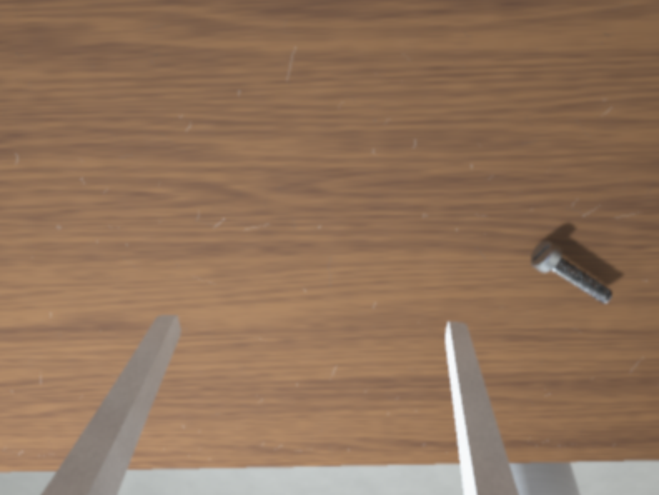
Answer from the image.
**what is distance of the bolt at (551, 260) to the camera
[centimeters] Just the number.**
24.4

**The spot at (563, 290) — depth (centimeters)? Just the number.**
27.2

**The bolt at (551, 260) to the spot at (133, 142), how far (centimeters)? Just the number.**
19.6

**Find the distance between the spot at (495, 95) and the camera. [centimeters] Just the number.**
22.0

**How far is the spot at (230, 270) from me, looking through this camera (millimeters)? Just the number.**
284

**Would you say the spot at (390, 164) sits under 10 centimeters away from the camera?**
nope

